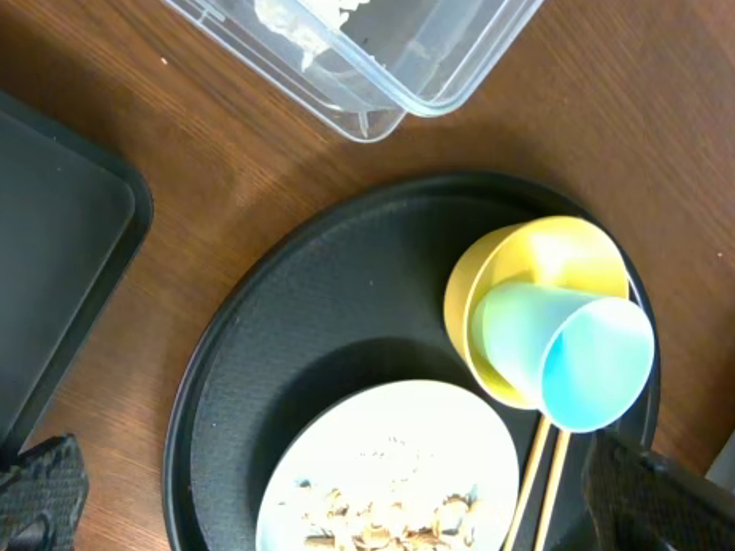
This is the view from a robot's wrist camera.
1. Which of these two is further from the camera: the spot at pixel [67, 513], the spot at pixel [407, 299]?
A. the spot at pixel [407, 299]
B. the spot at pixel [67, 513]
A. the spot at pixel [407, 299]
2. Can you see whether the spot at pixel [83, 367] or the spot at pixel [427, 313] is farther from the camera?
A. the spot at pixel [83, 367]
B. the spot at pixel [427, 313]
B. the spot at pixel [427, 313]
3. Can you tell how far the spot at pixel [535, 188] is from the camera?
A. 20.5 cm
B. 12.2 cm
C. 7.3 cm
D. 34.5 cm
D. 34.5 cm
4. From this vantage point, how far off is the spot at pixel [359, 92]?
A. 62.1 cm
B. 29.6 cm
B. 29.6 cm
5. Distance of the spot at pixel [472, 232] from the lens?
A. 23.4 cm
B. 10.9 cm
C. 16.0 cm
D. 34.3 cm
D. 34.3 cm
6. Please give distance of the spot at pixel [535, 188] from the spot at pixel [472, 232].
A. 10.9 cm
B. 2.4 cm
C. 5.1 cm
C. 5.1 cm
